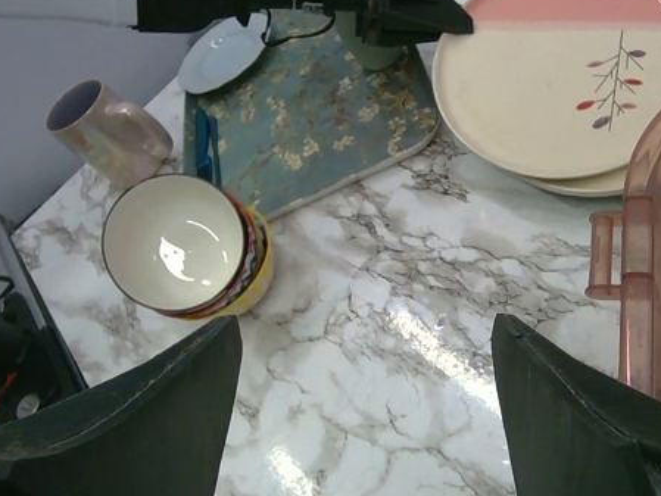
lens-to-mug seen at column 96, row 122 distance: 68.6 cm
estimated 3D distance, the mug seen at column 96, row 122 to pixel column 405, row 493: 53.1 cm
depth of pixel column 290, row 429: 47.5 cm
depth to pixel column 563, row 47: 47.1 cm
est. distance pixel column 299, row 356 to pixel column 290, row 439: 7.1 cm
